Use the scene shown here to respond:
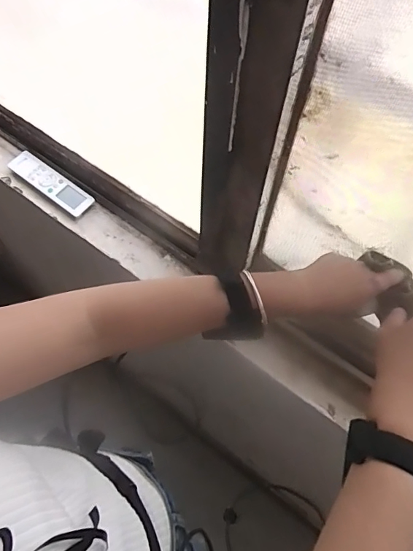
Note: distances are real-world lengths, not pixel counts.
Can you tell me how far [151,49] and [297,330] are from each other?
54.6cm

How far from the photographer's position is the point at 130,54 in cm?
76.6

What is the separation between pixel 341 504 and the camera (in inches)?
13.75

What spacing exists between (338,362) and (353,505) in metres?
0.32

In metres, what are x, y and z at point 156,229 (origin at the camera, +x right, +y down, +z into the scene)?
(-0.086, -0.079, 0.743)

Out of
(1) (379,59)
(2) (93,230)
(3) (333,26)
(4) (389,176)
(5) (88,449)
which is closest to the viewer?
(1) (379,59)

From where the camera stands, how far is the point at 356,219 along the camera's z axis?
461mm

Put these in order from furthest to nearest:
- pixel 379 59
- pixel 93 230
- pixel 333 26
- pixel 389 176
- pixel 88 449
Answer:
pixel 93 230 > pixel 88 449 > pixel 389 176 > pixel 333 26 > pixel 379 59

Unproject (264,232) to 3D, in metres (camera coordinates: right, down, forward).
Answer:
(0.084, -0.063, 0.635)

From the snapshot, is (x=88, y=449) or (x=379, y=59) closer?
(x=379, y=59)

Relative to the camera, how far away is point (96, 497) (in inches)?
16.11

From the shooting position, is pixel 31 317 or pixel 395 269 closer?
pixel 31 317

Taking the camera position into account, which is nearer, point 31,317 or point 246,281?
point 31,317

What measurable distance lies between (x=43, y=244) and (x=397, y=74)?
3.448 ft

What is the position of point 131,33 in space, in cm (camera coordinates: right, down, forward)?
(-12.6, -40.8, 72.7)

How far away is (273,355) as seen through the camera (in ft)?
2.27

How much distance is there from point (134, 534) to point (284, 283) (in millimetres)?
283

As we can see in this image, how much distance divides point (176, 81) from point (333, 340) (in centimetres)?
56.9

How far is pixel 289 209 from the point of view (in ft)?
1.85

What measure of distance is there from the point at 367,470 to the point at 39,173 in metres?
0.72

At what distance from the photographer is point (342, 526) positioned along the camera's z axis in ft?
1.11

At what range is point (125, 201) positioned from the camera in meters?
0.76

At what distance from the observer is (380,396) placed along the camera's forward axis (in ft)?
1.23
